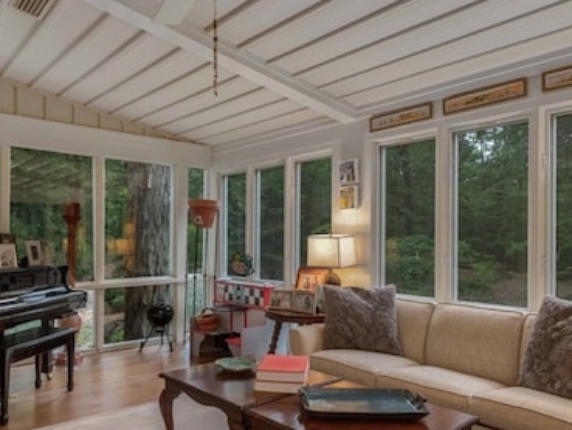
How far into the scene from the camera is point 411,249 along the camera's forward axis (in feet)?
14.0

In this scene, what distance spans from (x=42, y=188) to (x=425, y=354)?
3909 millimetres

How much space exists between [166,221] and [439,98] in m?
3.43

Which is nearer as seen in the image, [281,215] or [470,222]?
[470,222]

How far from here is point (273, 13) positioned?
3.05 m

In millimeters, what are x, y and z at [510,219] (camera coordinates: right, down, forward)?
(1596, 32, 3685)

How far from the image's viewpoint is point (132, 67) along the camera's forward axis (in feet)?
13.2

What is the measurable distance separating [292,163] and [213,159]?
1.39 m

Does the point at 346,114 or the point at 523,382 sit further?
the point at 346,114

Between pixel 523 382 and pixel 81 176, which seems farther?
pixel 81 176

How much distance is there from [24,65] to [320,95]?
2.67 meters

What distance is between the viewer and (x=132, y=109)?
5.06 m

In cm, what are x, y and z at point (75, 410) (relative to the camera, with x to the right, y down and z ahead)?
(-155, 143, 344)

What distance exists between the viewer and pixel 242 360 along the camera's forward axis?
8.77 feet

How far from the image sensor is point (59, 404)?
140 inches

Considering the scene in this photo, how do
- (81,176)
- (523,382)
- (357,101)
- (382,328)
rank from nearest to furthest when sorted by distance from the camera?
1. (523,382)
2. (382,328)
3. (357,101)
4. (81,176)

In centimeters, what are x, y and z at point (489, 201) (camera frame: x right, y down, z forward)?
(149, -11, 380)

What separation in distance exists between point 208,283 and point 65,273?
7.04ft

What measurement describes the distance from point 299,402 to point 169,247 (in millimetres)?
3995

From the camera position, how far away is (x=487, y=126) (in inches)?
150

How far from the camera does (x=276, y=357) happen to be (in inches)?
100

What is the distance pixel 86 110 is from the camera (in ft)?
16.7

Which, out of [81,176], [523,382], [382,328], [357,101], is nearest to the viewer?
[523,382]
